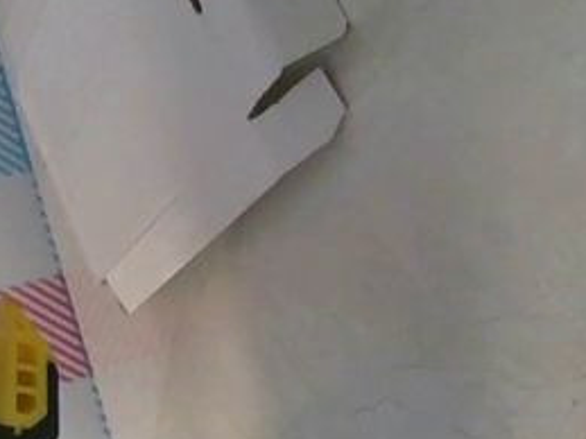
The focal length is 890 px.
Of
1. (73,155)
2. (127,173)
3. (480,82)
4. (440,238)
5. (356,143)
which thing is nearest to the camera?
(480,82)

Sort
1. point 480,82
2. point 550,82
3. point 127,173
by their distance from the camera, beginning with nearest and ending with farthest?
point 550,82 → point 480,82 → point 127,173

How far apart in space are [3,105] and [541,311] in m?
0.556

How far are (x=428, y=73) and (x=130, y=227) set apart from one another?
213 millimetres

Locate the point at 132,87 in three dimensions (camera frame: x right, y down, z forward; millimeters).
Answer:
(-73, -60, 406)

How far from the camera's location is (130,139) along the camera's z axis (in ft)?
1.391

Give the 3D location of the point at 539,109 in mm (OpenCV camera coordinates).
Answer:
(67, -30, 255)

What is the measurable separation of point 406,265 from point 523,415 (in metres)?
0.066

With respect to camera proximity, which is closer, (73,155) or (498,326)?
(498,326)

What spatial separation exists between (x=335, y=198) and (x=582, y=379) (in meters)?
0.120

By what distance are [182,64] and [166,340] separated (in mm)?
206

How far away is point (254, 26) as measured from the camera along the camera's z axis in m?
0.321

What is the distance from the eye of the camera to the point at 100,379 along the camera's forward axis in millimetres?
643

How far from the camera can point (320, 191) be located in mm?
351

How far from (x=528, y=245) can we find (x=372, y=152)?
7.3 centimetres

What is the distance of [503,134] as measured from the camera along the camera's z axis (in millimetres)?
267

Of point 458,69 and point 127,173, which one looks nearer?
point 458,69

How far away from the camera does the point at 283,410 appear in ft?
1.367

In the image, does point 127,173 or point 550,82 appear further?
point 127,173

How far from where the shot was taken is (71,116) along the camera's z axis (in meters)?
0.472

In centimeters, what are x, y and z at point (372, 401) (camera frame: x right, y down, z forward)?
(3.1, 7.3, 35.2)

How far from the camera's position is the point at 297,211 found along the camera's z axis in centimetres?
36.9

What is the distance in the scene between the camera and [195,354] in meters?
0.487
